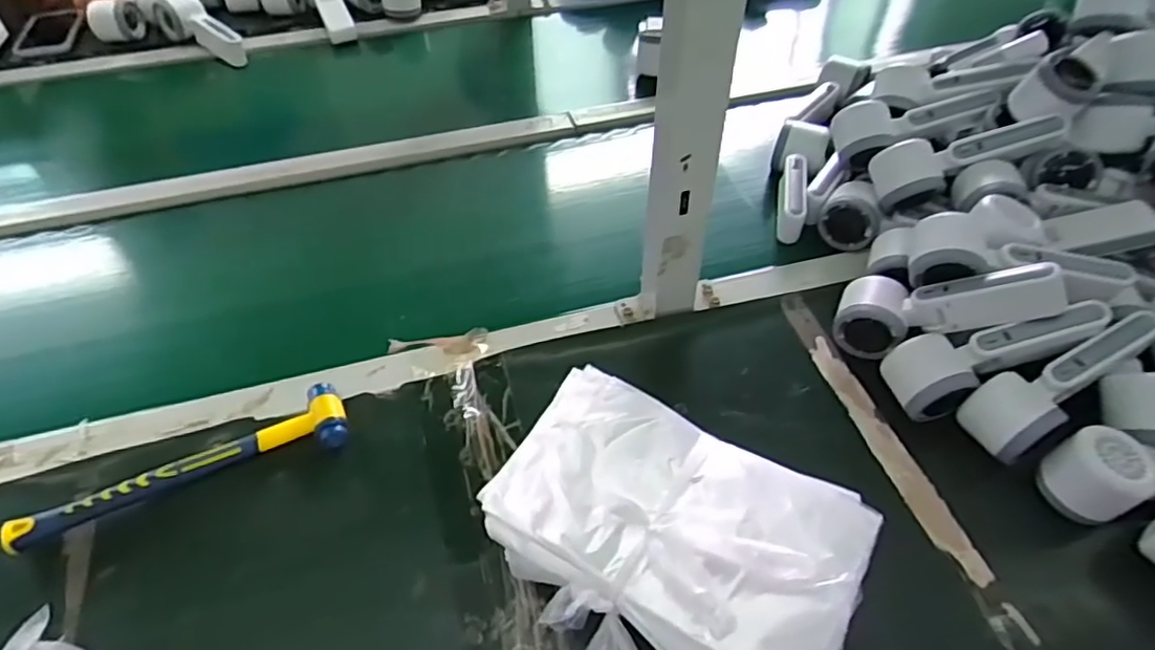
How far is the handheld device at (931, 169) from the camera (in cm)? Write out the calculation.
Edges: (875, 192), (1062, 118)
Real size ≈ 19.1 cm
Apparent size = √((1062 − 875)² + (192 − 118)²) = 201 px
Focal length ≈ 660 px
Depth = focal length × real size / apparent size = 660 × 19.1 / 201 = 62.7 cm
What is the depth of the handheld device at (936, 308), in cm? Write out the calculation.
Edges: (833, 327), (1061, 269)
Real size ≈ 19.5 cm
Apparent size = √((1061 − 833)² + (327 − 269)²) = 235 px
Depth = focal length × real size / apparent size = 660 × 19.5 / 235 = 54.8 cm
